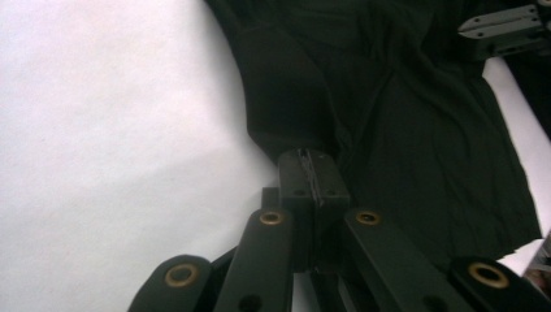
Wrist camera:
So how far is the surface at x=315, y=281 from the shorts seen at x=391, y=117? about 11.0 cm
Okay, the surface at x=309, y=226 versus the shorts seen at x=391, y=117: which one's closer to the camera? the surface at x=309, y=226
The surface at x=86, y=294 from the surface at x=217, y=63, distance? about 9.9 cm
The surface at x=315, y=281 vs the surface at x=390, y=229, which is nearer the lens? the surface at x=390, y=229
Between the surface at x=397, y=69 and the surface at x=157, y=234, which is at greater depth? the surface at x=397, y=69
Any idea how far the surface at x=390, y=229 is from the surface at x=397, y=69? about 14.1 cm
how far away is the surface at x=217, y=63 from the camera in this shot about 12.6 cm
